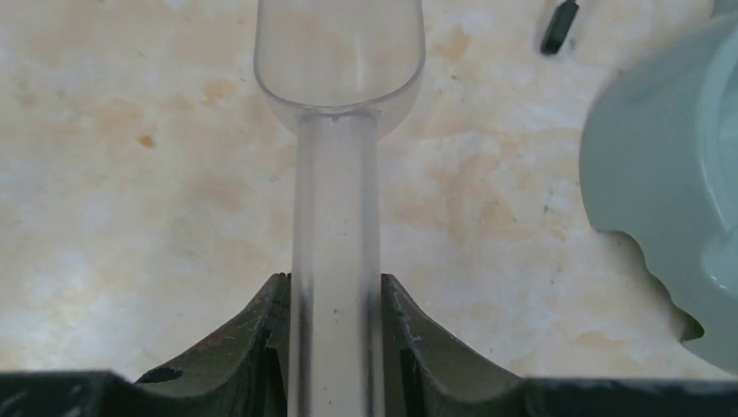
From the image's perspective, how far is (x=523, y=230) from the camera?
204 millimetres

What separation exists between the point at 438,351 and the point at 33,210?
19.7cm

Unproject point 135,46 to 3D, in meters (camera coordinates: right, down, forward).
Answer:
(-0.111, -0.077, 0.216)

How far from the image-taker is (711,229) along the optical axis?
6.27 inches

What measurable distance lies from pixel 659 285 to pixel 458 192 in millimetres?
94

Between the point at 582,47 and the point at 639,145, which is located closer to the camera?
the point at 639,145

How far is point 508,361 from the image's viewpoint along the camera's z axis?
19.2 centimetres

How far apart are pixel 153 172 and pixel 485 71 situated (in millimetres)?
159

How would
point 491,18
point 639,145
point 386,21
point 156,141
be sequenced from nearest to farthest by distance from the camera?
point 386,21 → point 639,145 → point 156,141 → point 491,18

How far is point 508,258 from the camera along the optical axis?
0.660ft

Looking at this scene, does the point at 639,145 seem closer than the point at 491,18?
Yes

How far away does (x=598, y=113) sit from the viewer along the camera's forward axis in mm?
213

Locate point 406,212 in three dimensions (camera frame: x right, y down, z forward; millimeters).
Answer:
(16, 2, 204)

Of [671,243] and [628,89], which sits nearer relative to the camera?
[671,243]

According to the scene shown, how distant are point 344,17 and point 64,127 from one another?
14.3cm

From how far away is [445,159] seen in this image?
21.0 centimetres

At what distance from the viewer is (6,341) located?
184 mm

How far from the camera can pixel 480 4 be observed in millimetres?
228

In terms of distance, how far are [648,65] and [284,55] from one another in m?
0.162

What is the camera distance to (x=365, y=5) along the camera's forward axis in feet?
0.514

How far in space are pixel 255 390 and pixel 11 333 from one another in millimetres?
179

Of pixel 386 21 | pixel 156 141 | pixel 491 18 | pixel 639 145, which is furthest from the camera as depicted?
pixel 491 18

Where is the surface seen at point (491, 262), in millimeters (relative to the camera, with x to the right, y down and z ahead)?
(53, 23, 200)
